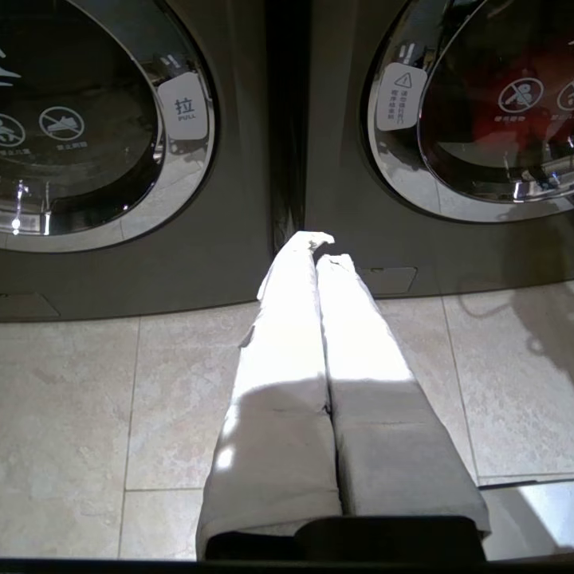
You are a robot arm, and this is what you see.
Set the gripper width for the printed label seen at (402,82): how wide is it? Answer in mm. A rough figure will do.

roughly 58 millimeters

